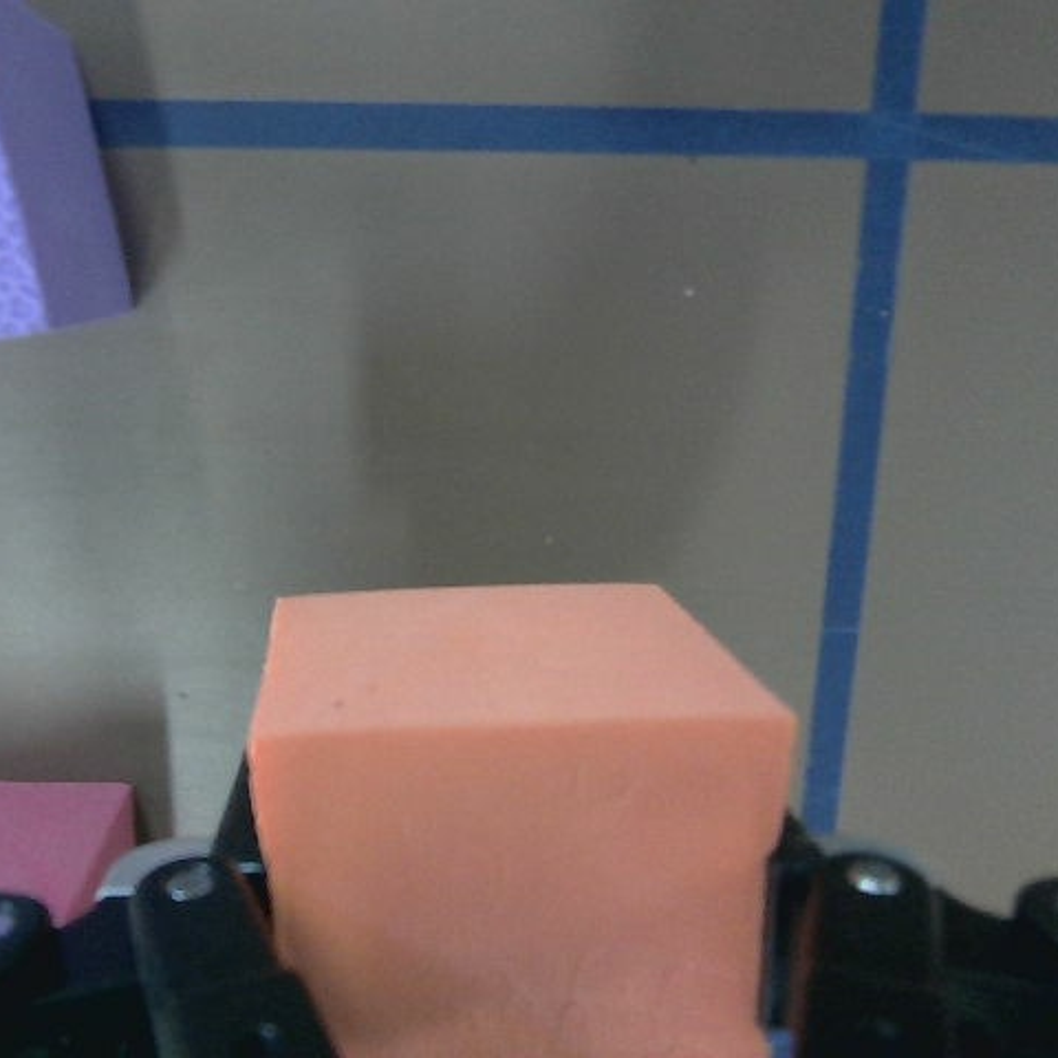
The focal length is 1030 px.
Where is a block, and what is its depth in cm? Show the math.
Pixel: (521, 787)
Edges: (258, 821), (779, 821)
Size in the image = 779 - 258 = 521 px
Physical size: about 5.7 cm
Depth = focal length * physical size / size in the image = 1030 * 5.7 / 521 = 11.3 cm
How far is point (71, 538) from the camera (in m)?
0.253
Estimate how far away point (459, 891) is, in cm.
11.5
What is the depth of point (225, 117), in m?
0.227
